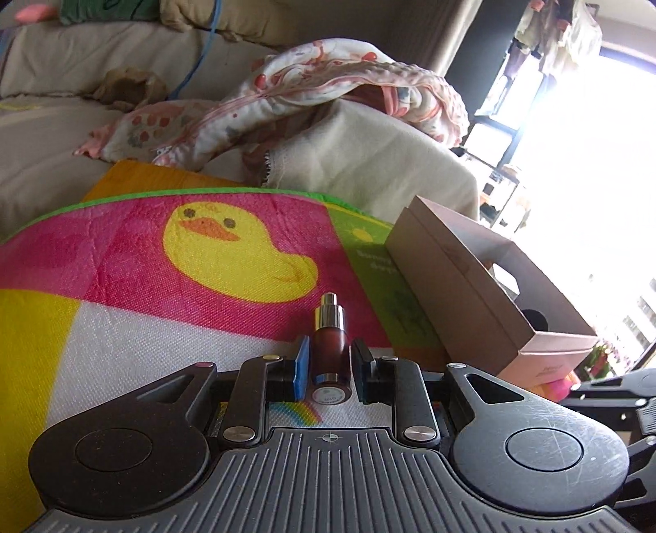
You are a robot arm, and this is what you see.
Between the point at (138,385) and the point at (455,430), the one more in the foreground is the point at (455,430).
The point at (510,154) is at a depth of 223.4 cm.
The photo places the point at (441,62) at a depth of 59.7 cm.
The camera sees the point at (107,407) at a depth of 5.7 cm.
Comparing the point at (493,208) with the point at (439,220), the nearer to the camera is the point at (439,220).
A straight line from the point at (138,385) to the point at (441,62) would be 83.3 cm long.
